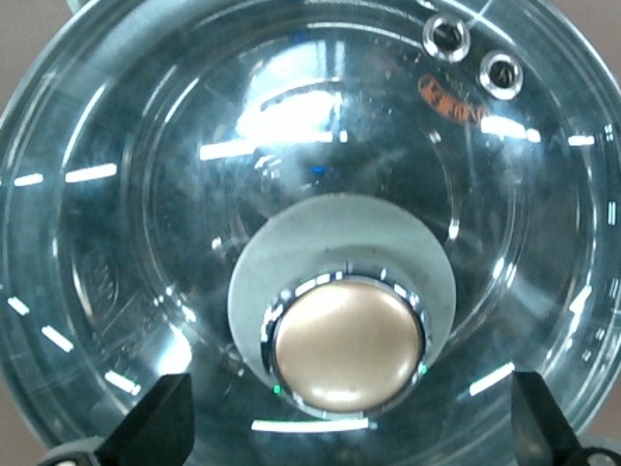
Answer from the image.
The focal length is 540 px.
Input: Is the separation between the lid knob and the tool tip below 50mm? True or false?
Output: true
